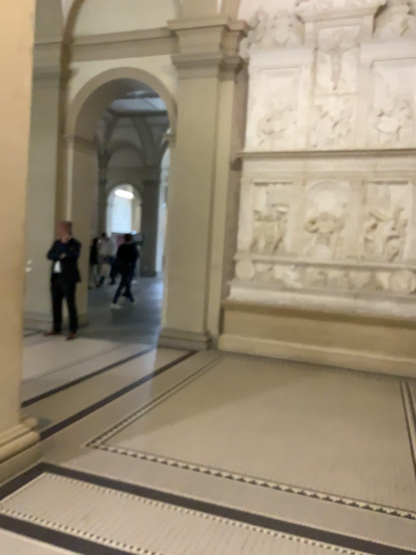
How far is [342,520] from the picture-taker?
8.87 ft

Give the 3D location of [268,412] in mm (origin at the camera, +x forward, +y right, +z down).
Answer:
(4359, 556, 1265)

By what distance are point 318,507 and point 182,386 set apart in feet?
7.77

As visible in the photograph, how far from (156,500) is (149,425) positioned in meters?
1.16

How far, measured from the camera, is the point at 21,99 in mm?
2932

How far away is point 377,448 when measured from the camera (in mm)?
3711

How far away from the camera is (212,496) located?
9.45 ft

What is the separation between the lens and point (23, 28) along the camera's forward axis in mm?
2945

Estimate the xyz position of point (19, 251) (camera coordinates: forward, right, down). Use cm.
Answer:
(311, -126, -16)

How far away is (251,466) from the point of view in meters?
3.30

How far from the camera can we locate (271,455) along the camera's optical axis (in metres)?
3.48

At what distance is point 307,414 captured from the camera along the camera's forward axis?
436 cm

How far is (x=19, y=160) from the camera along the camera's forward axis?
2.96 meters

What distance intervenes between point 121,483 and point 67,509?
0.38 meters

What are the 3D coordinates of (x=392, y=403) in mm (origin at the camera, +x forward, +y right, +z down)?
(4832, 1890, 1313)

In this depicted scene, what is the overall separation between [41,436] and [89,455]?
0.43 meters
